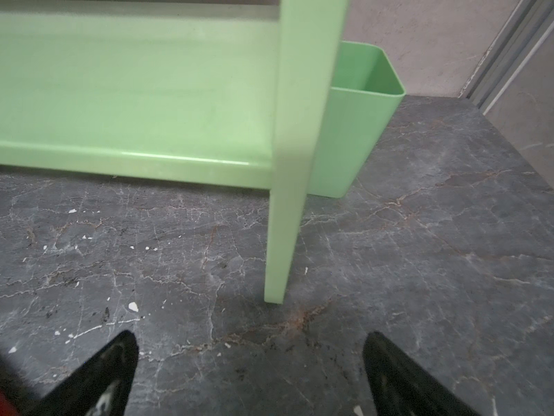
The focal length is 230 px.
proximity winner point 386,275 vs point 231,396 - Point 231,396
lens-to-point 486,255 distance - 21.9 centimeters
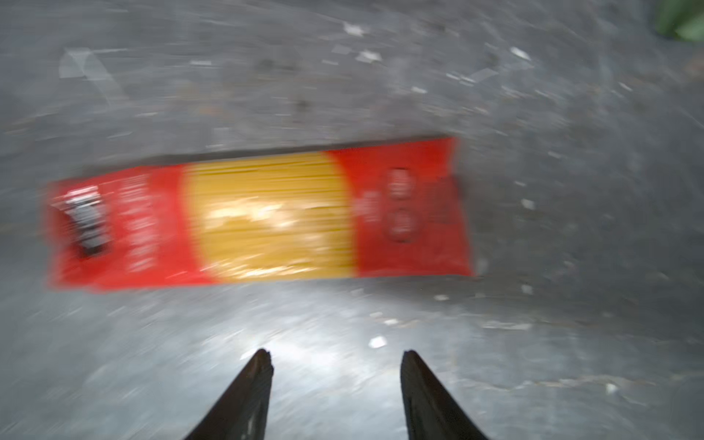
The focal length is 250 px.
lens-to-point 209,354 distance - 19.1 centimeters
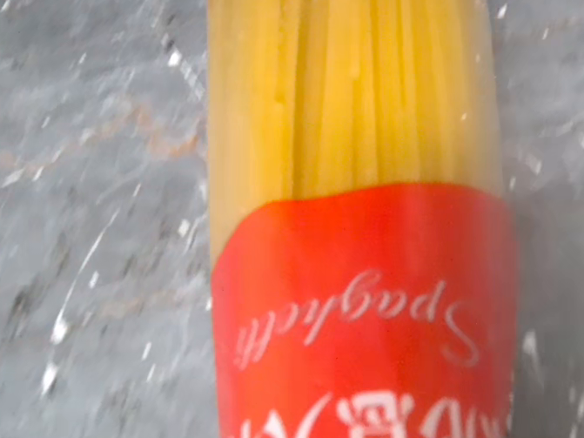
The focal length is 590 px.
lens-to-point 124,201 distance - 18.2 centimeters
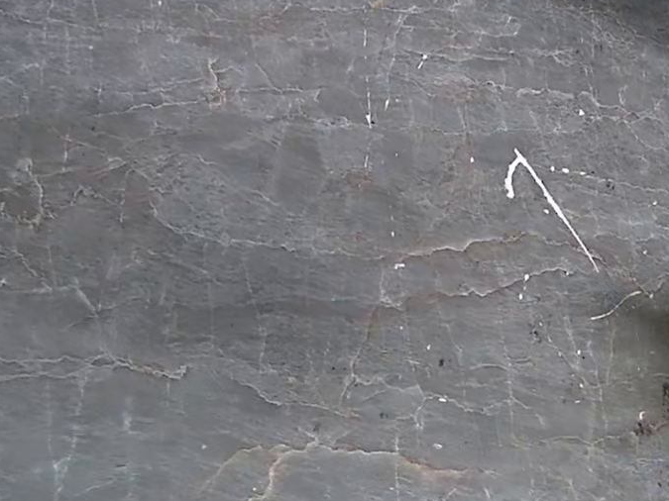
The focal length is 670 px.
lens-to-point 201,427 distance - 26.8 centimeters
